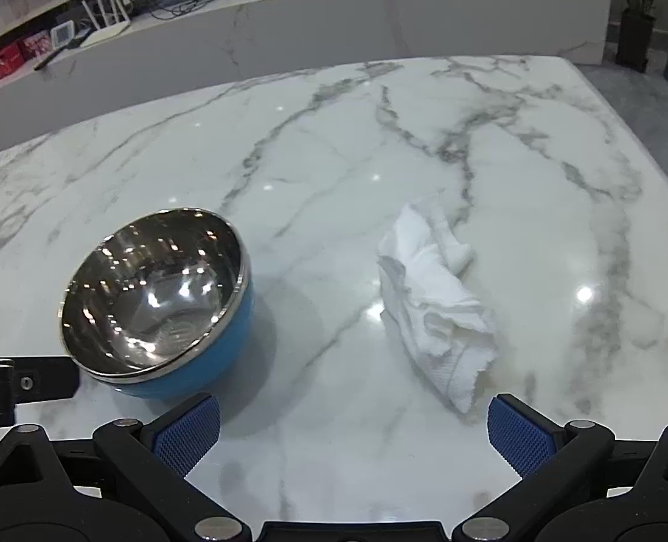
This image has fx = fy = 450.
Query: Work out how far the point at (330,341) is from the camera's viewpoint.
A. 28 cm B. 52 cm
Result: A
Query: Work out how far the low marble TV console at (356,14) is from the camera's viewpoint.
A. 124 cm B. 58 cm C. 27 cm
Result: A
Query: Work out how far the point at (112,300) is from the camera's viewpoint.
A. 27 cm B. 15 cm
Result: A
